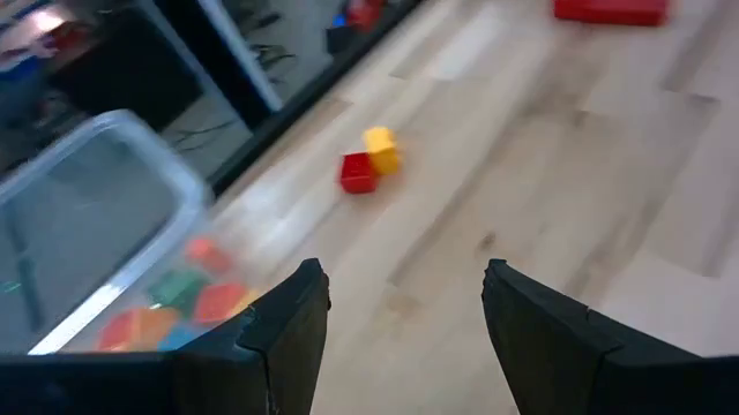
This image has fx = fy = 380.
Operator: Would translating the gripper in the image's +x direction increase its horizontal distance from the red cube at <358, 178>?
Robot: Yes.
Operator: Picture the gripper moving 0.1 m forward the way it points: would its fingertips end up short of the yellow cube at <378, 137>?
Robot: Yes.
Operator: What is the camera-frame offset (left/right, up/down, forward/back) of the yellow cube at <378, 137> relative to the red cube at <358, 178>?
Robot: Right 0.018 m, up 0.038 m, forward 0.007 m.
